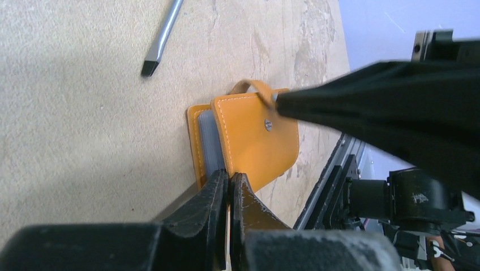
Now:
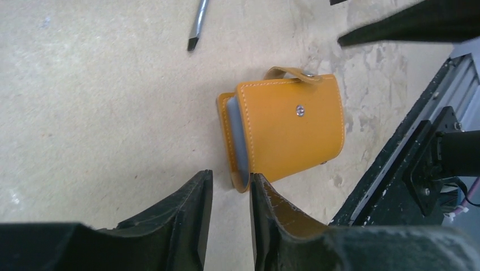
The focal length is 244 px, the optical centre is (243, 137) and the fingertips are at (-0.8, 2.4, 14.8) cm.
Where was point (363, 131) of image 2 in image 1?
[298, 177]
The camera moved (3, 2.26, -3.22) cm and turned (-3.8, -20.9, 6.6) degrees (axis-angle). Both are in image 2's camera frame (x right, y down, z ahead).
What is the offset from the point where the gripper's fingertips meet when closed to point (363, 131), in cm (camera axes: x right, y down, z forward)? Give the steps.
Same point in image 1: (298, 177)
Lens distortion: small
Without the rotation = (298, 177) rotated by (3.8, 20.9, -6.6) degrees = (408, 152)
Disparity in x = 408 - 363 = 45 px
Pixels from centre = 408 - 243 = 165 px
Depth = (focal length · move right - pixels from centre · move ahead) / disparity = (244 · 3 - 165 · (-3.22)) / 45 = (732 - (-531.3)) / 45 = 1263.3 / 45 = 28.1 cm
Right of the camera = (x - centre x) · depth / focal length = (363 - 243) · 28.1 / 244 = 13.8 cm
Down from the camera = (y - centre y) · depth / focal length = (131 - 137) · 28.1 / 244 = -0.7 cm
From the fingertips = (right, down, depth) - fingertips = (13.8, -0.7, 28.1) - (-0.8, 2.4, 14.8) = (14.6, -3.1, 13.3) cm
If I closed now, would that point be between the fingertips? no
